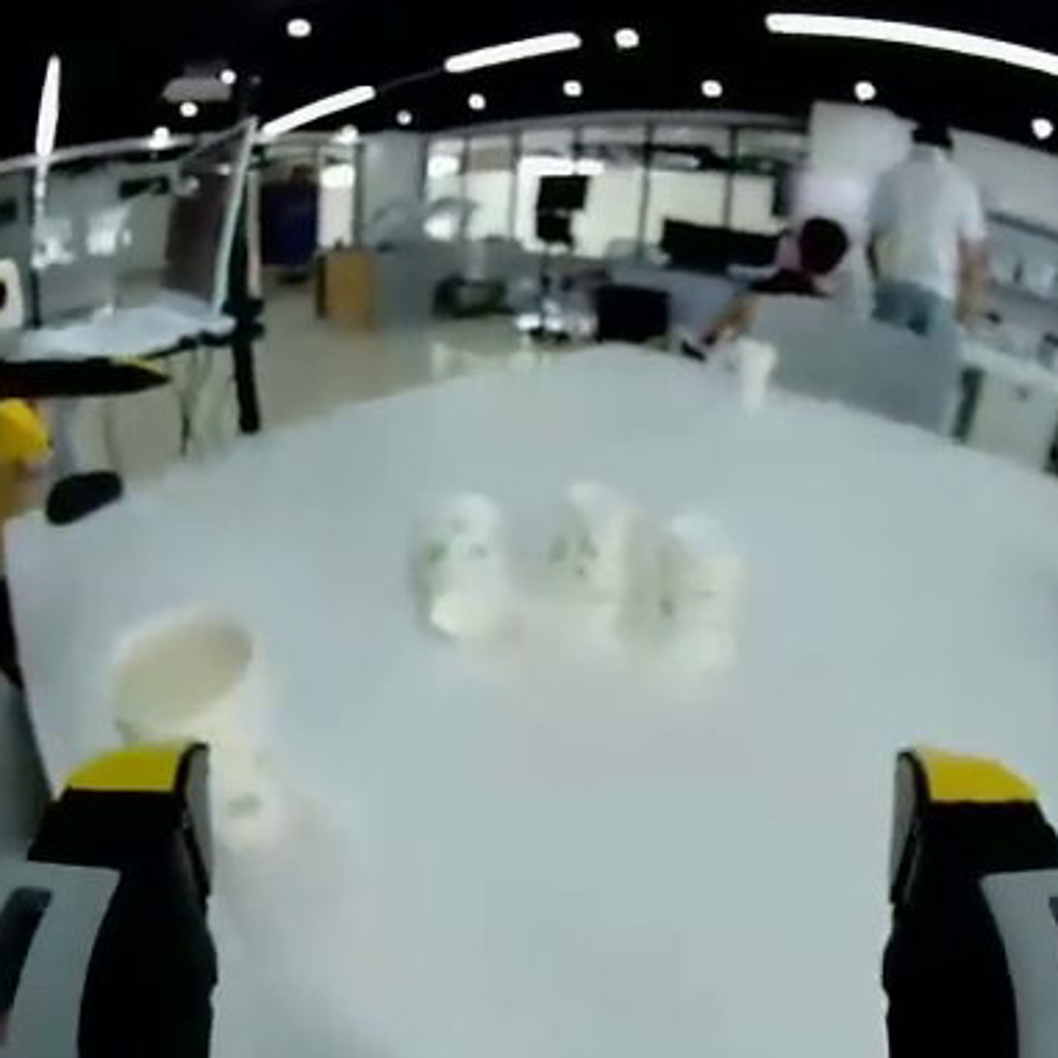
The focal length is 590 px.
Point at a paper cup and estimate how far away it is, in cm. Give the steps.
Pixel: (465, 556)
Opposite edges: (463, 498), (463, 640)
Apparent size = 640 - 498 = 142 px
Real size ≈ 9.6 cm
Depth = focal length · real size / apparent size = 590 · 9.6 / 142 = 39.9 cm
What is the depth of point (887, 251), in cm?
191.8
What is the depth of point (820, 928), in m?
0.191
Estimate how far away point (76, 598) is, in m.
0.358
